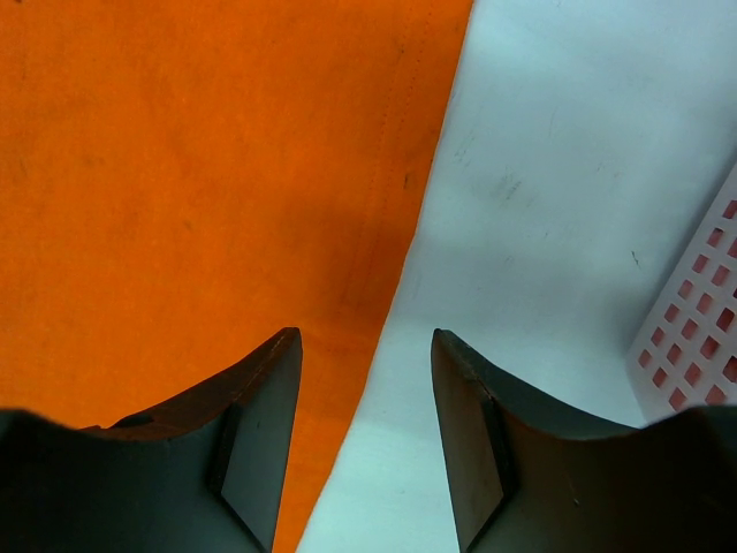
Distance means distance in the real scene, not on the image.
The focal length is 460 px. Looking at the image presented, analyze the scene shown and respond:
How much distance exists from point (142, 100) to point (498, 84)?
0.120 meters

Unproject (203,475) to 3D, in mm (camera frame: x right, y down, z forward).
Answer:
(-23, 29, 66)

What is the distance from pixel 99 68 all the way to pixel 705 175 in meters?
0.220

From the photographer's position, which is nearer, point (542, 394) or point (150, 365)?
point (542, 394)

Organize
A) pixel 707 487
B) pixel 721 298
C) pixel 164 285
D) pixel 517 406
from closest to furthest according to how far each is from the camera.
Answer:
pixel 707 487 → pixel 517 406 → pixel 721 298 → pixel 164 285

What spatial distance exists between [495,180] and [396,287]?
0.056 metres

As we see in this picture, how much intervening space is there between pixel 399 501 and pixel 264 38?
0.702 feet

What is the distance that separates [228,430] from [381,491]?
172 millimetres

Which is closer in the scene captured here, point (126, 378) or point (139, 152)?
point (139, 152)

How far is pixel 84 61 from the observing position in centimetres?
14.3

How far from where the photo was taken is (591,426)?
0.067 meters

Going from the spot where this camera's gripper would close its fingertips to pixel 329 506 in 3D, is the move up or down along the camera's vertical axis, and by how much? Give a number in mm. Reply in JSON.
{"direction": "down", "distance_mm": 95}

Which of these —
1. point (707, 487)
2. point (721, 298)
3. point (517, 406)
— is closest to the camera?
point (707, 487)

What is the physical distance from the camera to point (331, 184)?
16.4cm

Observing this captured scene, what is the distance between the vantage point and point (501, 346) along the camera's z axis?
0.197 m

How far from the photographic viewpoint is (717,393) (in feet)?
0.444

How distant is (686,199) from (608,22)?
0.249ft

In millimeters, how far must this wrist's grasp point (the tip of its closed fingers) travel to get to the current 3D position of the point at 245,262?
57

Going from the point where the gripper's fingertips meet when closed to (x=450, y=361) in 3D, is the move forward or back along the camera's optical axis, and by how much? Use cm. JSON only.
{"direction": "back", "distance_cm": 3.7}

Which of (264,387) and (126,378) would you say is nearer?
(264,387)

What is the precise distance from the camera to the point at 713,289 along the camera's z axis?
0.497ft

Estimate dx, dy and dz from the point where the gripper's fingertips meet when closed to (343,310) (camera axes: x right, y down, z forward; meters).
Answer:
(-0.008, -0.006, 0.035)

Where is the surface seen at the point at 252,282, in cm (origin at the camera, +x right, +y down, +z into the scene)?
(-4.3, 0.3, 17.7)

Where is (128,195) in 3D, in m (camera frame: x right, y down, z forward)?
(-0.084, -0.028, 0.160)

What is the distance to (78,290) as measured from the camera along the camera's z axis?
0.566 feet

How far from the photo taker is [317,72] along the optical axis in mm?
149

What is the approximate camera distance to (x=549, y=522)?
58 millimetres
